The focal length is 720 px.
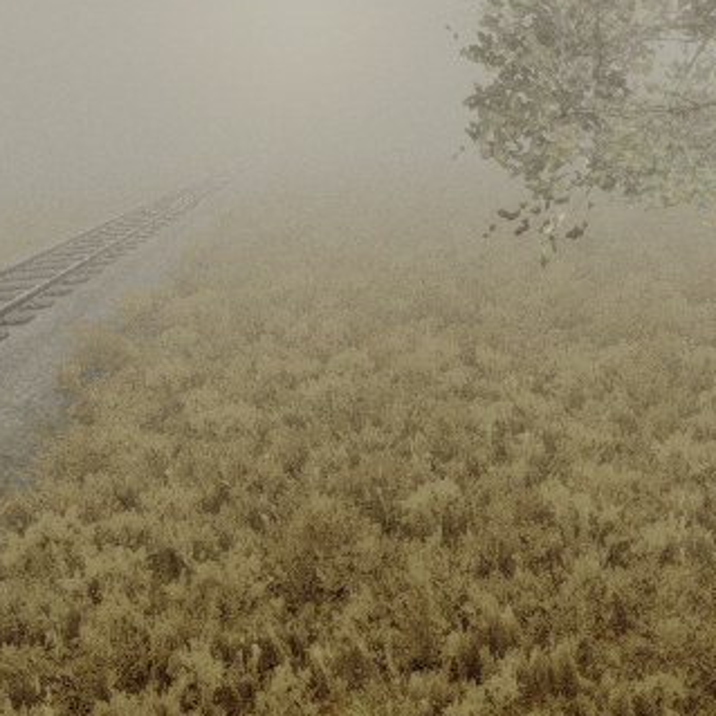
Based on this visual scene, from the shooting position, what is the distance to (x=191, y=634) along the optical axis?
5417 mm

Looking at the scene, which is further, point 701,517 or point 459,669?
point 701,517

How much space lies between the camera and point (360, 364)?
988 centimetres

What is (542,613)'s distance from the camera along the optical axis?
17.4 feet

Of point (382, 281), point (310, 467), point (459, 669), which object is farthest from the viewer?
point (382, 281)

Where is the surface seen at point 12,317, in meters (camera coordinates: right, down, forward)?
(-5.66, -0.77, 13.32)

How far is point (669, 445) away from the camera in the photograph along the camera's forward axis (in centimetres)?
642

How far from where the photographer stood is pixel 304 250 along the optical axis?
64.2ft

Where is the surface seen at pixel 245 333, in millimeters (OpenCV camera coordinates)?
(-1779, -473, 12647)

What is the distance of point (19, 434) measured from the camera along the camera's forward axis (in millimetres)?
8896

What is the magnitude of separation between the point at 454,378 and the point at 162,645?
493 centimetres

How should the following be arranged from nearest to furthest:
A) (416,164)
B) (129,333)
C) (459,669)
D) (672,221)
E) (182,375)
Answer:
(459,669)
(182,375)
(129,333)
(672,221)
(416,164)

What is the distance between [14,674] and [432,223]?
18.3 m

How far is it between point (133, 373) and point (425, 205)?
54.4 ft

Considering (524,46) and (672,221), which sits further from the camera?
(672,221)

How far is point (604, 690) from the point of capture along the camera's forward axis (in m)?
4.35

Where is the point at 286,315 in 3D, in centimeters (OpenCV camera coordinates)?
(-111, -77, 1252)

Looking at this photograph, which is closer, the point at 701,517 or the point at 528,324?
the point at 701,517

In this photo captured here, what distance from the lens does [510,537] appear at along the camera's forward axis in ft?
18.5
